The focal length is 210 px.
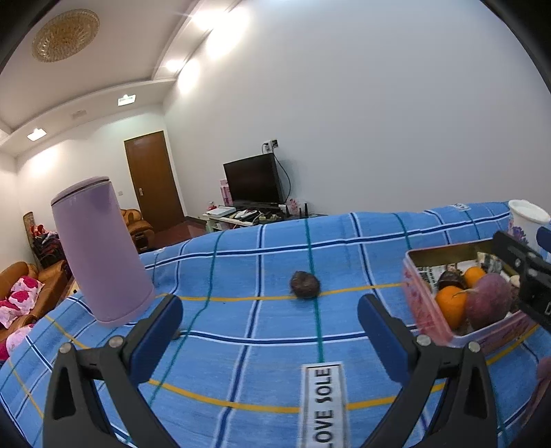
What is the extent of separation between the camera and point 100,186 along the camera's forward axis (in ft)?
0.74

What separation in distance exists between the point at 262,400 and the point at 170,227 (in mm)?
4542

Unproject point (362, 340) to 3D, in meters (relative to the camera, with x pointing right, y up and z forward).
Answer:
(0.093, -0.105, 0.177)

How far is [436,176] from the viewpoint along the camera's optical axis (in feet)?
2.87

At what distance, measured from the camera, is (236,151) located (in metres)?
2.19

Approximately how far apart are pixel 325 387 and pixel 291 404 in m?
0.03

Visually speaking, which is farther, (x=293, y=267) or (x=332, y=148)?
(x=332, y=148)

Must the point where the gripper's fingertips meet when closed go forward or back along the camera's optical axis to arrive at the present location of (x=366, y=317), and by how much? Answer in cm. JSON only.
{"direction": "back", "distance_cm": 3.6}

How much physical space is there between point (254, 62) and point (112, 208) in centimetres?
197.3

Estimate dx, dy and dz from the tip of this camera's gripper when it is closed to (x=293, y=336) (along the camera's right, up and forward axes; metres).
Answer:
(0.026, -0.073, 0.078)

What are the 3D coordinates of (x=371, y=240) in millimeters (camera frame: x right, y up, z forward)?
(155, -7, 292)

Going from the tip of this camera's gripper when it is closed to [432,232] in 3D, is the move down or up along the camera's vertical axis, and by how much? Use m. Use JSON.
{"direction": "up", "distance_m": 0.040}

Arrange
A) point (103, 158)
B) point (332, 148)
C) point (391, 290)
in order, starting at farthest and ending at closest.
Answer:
point (103, 158) → point (332, 148) → point (391, 290)

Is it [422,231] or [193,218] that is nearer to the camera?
[422,231]

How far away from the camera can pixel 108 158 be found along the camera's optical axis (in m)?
3.07

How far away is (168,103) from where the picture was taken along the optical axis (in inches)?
126.76

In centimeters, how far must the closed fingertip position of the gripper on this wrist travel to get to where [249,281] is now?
18.3

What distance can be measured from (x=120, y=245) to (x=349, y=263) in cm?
34.9

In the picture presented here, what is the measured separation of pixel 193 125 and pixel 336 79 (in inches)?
95.24

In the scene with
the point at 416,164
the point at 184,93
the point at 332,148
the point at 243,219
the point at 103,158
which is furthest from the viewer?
the point at 103,158

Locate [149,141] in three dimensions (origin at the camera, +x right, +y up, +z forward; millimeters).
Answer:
(-2475, 1956, 3550)

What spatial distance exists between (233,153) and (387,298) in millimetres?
2323

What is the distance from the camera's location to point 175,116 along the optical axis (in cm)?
317.2

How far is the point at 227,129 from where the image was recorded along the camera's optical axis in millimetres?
2150

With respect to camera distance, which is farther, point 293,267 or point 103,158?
point 103,158

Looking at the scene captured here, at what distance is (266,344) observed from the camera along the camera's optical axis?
204 mm

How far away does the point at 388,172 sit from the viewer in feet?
3.62
